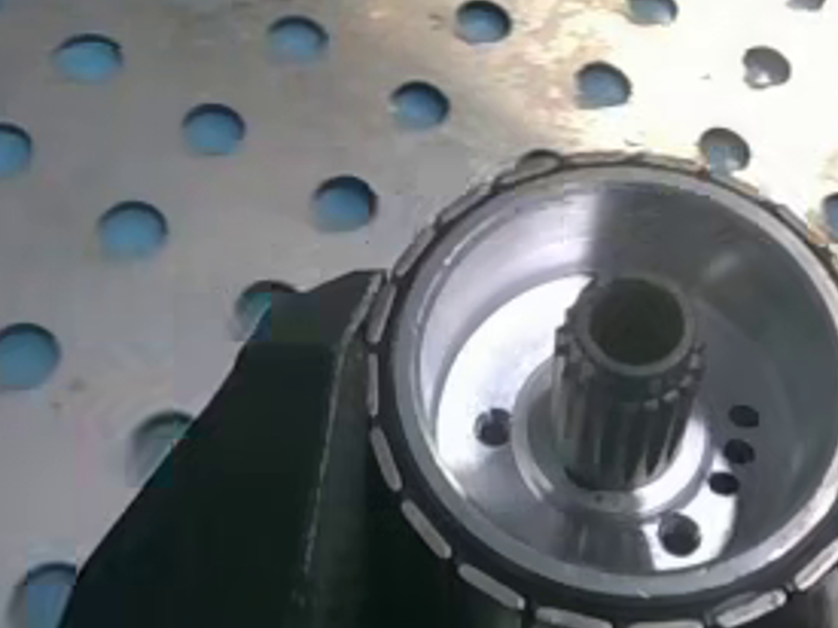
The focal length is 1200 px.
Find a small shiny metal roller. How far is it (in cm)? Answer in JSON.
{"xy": [629, 425], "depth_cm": 8.6}
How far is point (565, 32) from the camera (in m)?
0.14
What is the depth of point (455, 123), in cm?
13.2
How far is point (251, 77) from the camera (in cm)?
13.0
